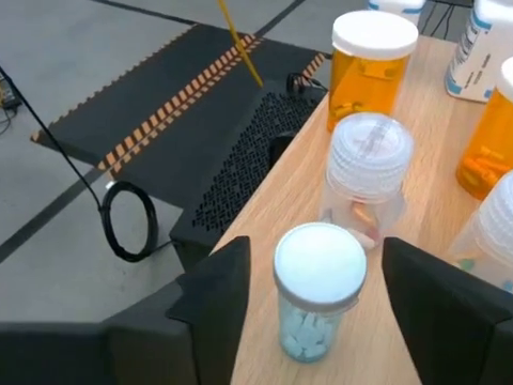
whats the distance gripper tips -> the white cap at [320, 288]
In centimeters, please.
1.7 centimeters.
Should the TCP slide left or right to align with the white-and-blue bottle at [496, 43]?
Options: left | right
right
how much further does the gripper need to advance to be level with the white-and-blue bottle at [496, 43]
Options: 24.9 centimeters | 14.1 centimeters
14.1 centimeters
